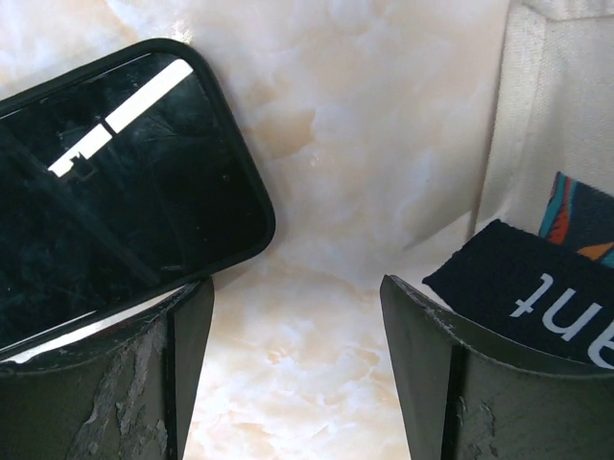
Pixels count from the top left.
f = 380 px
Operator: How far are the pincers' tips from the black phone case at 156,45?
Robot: About 95 millimetres.
